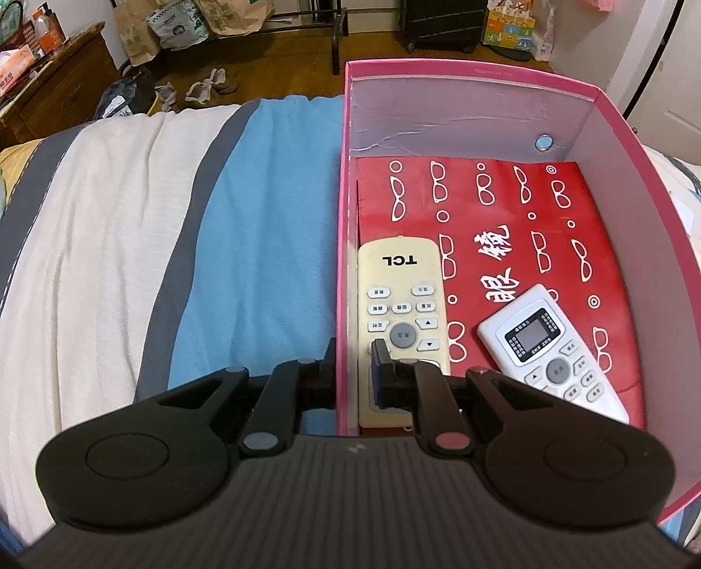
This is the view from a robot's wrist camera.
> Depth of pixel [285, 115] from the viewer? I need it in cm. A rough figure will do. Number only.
33
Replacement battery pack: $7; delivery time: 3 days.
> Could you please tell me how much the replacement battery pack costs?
The replacement battery pack costs $7.
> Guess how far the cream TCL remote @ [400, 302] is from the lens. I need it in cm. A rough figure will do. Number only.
20
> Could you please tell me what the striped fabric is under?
The pink-edged box
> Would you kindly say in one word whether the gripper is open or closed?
Open
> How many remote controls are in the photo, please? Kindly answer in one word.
Two
